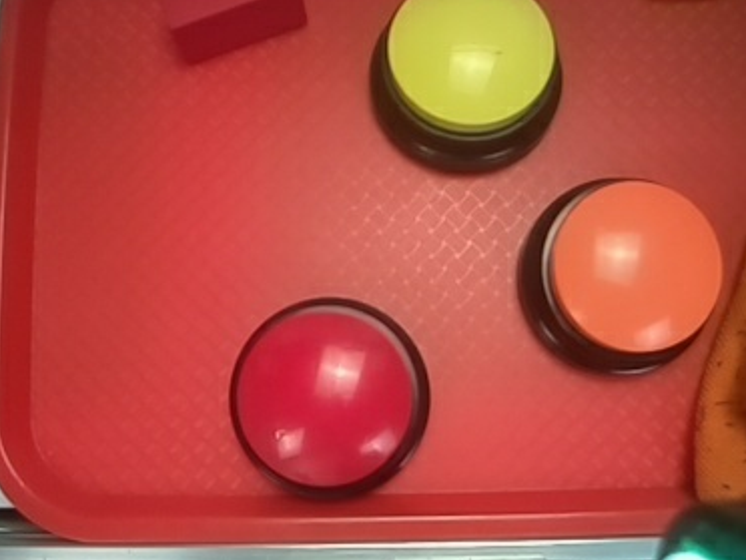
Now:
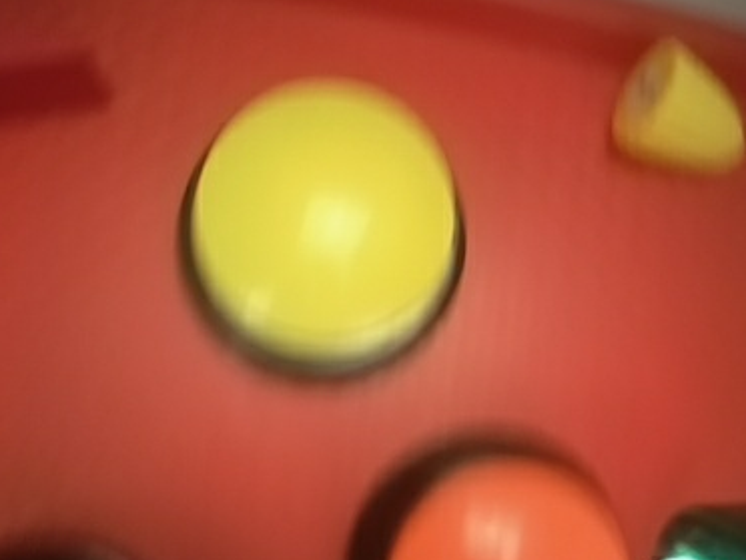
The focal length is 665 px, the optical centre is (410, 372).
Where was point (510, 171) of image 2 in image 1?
[580, 19]
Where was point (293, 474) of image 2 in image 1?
[472, 240]
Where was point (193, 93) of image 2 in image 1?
[359, 9]
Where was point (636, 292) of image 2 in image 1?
[685, 84]
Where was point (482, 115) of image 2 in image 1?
out of view
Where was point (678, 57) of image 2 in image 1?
out of view
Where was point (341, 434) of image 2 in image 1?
[499, 209]
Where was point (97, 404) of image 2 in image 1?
[335, 215]
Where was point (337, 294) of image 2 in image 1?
[490, 94]
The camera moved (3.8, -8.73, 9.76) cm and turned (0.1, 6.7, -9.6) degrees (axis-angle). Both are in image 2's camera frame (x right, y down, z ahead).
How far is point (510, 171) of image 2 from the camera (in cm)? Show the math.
In image 1: (580, 19)
Lens distortion: too large to triangulate
Depth by eye ≈ 21.8 cm
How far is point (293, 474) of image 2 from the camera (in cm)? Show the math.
In image 1: (472, 240)
Lens distortion: small
Corrected for the turn = (472, 240) rotated by (-0.1, -6.7, 9.6) degrees = (415, 248)
Parallax in y = 248 - 474 = -226 px
Pixels from centre = 248 - 372 = -124 px
Depth = (focal length * move down - pixels from centre * move ahead) / parallax = (665 * (-8.73) - (-124) * 9.76) / (-226) = (-5805.45 - (-1210.24)) / (-226) = -4595.21 / (-226) = 20.3 cm
